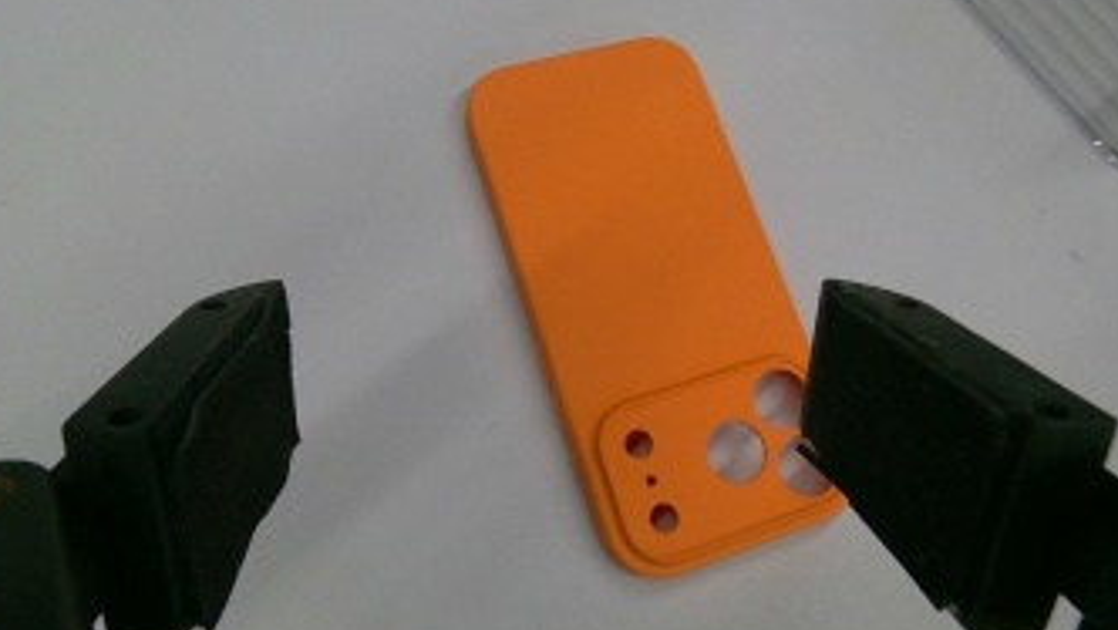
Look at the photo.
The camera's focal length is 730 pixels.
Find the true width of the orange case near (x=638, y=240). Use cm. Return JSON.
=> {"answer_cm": 7.4}
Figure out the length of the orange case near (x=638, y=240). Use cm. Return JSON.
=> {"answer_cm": 15.0}
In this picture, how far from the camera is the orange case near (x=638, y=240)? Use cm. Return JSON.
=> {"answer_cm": 21.0}
